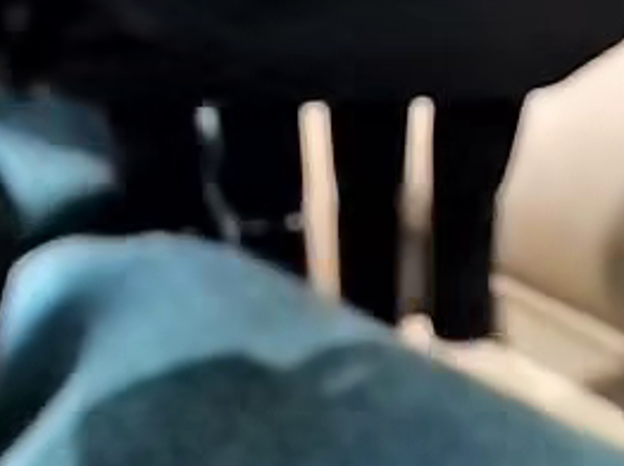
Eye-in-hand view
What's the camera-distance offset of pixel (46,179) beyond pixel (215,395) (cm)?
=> approx. 2.2 centimetres
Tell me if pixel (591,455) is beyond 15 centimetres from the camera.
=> no
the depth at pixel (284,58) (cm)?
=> approx. 7.0 centimetres
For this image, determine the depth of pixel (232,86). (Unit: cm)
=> approx. 7.9 centimetres
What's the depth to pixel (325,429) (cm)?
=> approx. 7.8 centimetres
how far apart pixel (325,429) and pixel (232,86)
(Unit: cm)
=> approx. 3.9 centimetres
